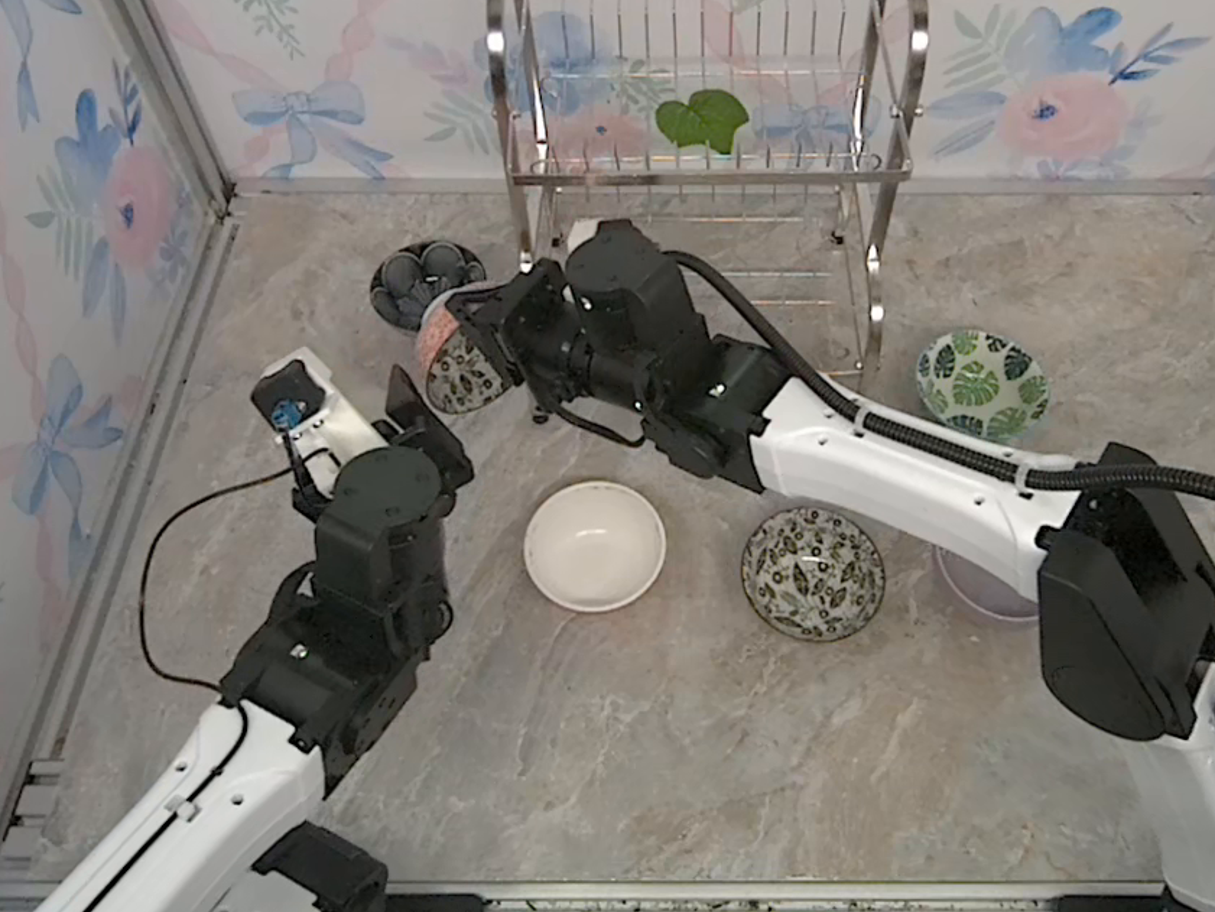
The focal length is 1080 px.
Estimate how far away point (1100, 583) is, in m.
0.500
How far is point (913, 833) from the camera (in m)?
0.810
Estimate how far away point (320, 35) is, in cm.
111.3
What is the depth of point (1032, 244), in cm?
118.8
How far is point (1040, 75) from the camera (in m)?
1.155
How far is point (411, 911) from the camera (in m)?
0.770
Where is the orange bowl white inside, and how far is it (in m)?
(595, 545), 0.931 m
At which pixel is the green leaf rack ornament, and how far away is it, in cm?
(710, 114), 90.3 cm
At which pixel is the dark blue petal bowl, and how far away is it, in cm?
(421, 268), 110.8 cm
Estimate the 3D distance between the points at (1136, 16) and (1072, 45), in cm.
6.6
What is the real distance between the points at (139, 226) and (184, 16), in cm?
21.9
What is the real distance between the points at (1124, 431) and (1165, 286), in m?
0.200
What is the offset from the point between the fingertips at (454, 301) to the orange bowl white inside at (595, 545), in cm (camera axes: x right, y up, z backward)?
9.8, -21.1, -12.1
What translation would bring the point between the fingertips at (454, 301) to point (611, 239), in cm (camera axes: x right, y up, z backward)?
12.6, 3.9, 14.7
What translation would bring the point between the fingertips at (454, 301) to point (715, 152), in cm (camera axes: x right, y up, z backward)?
19.9, 12.1, -6.7
